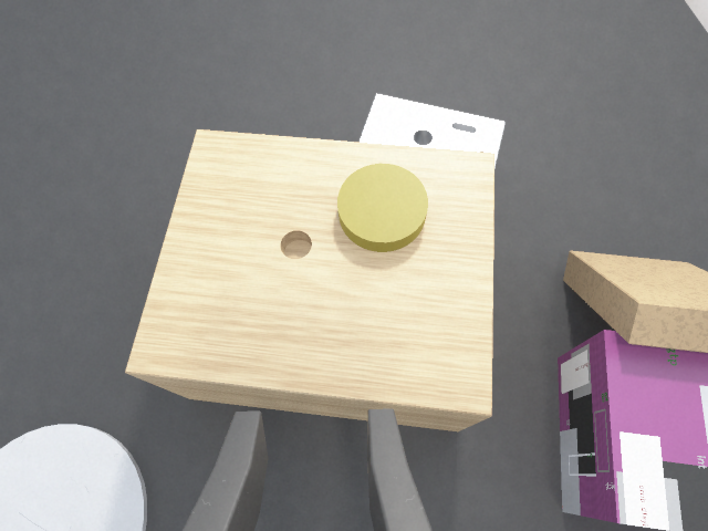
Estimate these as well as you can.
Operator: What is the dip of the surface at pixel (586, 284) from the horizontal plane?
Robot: About 90°.
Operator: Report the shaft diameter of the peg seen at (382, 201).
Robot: About 36 millimetres.
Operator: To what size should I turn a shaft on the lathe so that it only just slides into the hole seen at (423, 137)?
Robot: About 10 millimetres.
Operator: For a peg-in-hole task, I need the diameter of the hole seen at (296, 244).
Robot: About 13 millimetres.
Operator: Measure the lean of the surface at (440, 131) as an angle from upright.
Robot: About 90°.
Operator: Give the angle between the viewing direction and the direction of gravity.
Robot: About 23°.
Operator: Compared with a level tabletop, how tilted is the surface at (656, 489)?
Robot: About 0°.
